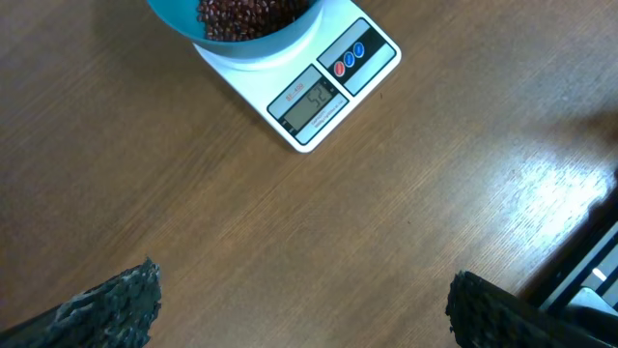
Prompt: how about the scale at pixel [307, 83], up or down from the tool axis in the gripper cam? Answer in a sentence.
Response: It's up.

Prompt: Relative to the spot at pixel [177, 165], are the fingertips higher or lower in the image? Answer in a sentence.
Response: In the image, the fingertips appear lower than the spot at pixel [177, 165].

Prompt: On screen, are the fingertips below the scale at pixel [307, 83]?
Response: Yes.

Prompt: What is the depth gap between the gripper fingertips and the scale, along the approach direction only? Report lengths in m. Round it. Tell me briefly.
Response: About 0.26m, forward only.

